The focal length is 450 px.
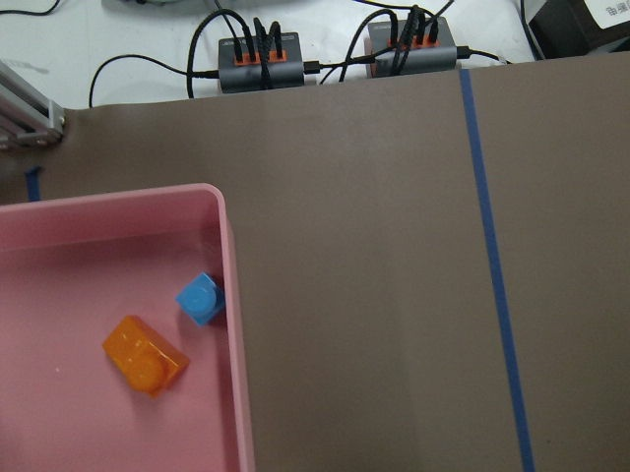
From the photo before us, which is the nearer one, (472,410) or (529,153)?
(472,410)

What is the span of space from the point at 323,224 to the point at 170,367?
6.73 inches

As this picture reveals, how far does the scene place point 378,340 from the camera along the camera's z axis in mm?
392

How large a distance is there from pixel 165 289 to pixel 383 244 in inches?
7.61

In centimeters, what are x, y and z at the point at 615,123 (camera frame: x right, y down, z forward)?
(28.4, -10.5, 43.0)

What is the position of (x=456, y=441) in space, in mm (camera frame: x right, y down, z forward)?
(117, 173, 381)

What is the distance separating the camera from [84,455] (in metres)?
0.369

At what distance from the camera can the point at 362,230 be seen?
16.00 inches

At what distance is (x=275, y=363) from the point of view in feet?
1.265

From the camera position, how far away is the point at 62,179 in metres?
0.404

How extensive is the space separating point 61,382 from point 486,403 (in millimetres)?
357

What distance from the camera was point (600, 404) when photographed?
0.390 metres

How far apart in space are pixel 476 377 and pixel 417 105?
9.82 inches

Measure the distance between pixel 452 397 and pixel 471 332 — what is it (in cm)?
5.7

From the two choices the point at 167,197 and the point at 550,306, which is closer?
the point at 167,197

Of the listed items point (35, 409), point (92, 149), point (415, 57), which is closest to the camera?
point (35, 409)

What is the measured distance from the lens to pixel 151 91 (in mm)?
528

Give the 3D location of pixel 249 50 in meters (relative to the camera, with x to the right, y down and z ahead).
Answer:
(-0.073, -0.201, 0.498)

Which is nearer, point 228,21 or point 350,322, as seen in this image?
point 350,322

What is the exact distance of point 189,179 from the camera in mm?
409

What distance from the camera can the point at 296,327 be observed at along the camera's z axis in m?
0.391

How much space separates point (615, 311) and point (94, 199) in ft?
1.424

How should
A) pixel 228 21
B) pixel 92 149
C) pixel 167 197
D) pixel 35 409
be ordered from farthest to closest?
pixel 228 21
pixel 92 149
pixel 35 409
pixel 167 197
